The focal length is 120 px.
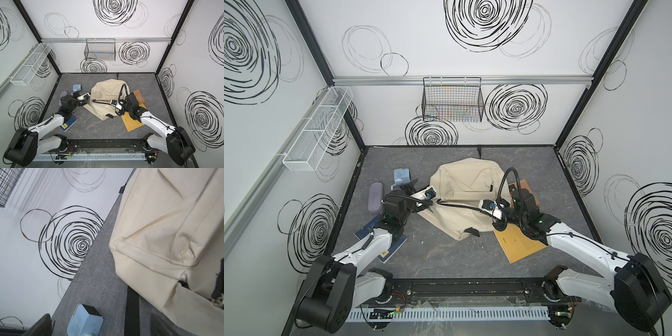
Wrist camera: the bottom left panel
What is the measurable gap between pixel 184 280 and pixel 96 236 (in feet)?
1.223

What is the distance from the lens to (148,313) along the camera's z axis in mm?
231

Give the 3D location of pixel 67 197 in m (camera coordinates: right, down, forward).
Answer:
(-0.180, -0.202, 0.450)

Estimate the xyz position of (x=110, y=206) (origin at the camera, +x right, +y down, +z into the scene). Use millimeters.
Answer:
(-9, -197, 547)

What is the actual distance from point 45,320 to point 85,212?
1.555 ft

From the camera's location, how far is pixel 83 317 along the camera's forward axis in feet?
0.892

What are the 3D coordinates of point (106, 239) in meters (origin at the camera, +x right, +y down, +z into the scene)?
(-0.023, -0.044, 0.437)

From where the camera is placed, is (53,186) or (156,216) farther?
(53,186)

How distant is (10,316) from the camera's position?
1.482ft

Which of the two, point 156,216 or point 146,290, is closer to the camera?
point 146,290

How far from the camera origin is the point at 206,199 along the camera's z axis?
7.88 inches

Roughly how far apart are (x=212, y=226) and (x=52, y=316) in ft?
1.960

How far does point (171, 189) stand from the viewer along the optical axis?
0.908ft

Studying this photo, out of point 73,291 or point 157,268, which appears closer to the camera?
point 157,268

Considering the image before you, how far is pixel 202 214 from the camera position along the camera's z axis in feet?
0.653

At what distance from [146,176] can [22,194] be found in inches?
15.84

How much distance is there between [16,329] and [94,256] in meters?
0.443

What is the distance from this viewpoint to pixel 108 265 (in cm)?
37.1

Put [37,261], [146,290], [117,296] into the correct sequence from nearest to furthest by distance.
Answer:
[146,290] < [117,296] < [37,261]

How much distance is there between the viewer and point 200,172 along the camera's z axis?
0.242 meters

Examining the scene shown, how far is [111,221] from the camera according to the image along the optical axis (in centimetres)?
46.8

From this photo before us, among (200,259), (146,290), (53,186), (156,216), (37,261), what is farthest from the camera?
(37,261)

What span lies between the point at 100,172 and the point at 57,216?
0.821 feet
